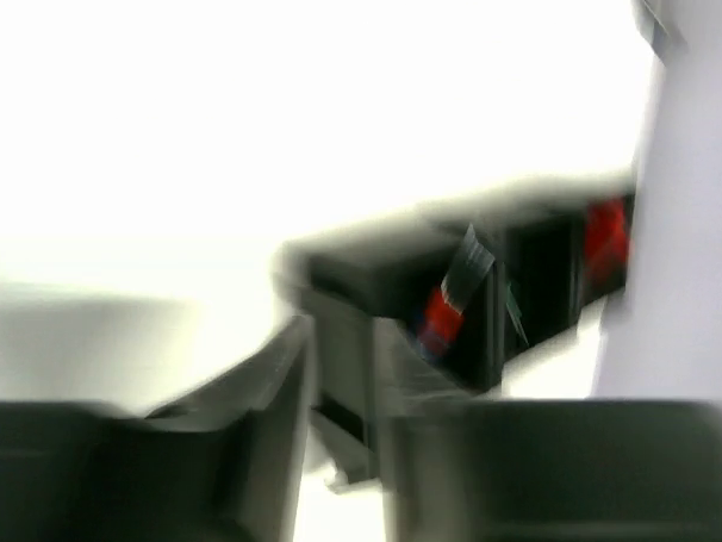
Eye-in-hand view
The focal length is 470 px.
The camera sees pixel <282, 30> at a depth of 0.263 meters.
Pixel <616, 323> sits 0.732 meters from the camera.
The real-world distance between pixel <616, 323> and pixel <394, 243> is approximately 0.576 meters.
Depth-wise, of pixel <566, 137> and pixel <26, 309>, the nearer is pixel <26, 309>.
